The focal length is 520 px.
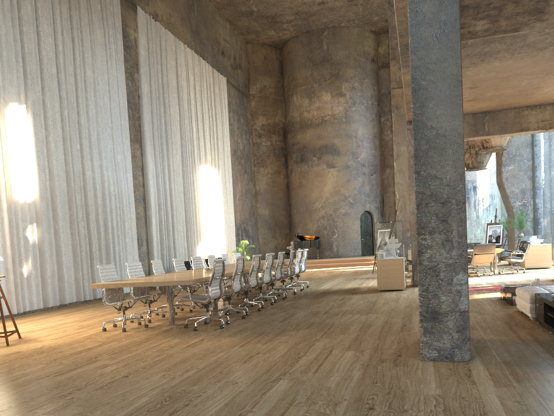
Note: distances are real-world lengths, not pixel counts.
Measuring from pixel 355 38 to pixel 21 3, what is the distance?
18.3 meters

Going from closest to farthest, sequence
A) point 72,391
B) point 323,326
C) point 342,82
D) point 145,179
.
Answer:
point 72,391, point 323,326, point 145,179, point 342,82

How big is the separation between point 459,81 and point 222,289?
455 cm

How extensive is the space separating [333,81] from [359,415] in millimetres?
24717

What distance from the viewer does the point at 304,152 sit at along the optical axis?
2731 centimetres

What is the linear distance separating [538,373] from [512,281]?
8802 millimetres

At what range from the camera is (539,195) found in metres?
25.1

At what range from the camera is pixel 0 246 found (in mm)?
10330

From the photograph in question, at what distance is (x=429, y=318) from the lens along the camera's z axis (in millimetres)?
4847

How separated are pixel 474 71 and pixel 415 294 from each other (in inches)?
168

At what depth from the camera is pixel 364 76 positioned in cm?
2720

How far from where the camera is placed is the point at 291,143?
2816 cm

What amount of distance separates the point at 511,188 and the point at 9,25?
598 inches

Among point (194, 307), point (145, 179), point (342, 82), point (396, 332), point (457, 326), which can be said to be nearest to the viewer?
point (457, 326)

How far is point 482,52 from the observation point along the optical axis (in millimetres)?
8238

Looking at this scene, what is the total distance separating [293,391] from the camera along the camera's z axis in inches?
159

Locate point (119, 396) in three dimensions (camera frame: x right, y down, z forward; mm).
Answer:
(-1311, 1553, 4146)

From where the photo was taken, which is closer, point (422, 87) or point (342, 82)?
point (422, 87)

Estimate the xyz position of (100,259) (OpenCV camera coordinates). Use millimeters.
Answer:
(-4614, 1328, 13517)

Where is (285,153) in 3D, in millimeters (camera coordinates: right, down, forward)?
(461, -2908, 29023)

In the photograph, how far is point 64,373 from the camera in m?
5.11

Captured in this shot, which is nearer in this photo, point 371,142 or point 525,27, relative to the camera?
point 525,27

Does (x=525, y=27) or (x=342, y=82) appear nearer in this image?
(x=525, y=27)
